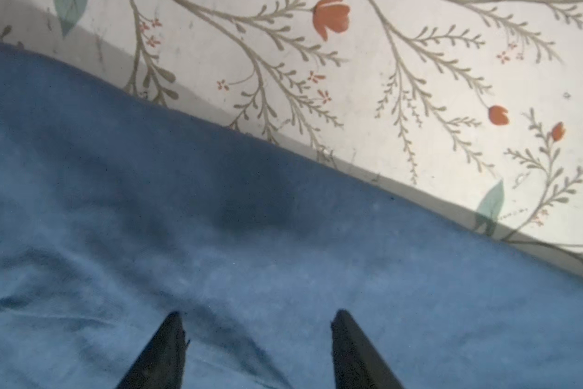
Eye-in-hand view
To touch the blue cloth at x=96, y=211, the robot must shift its gripper 57 mm to the left, 18 mm up and 31 mm forward.
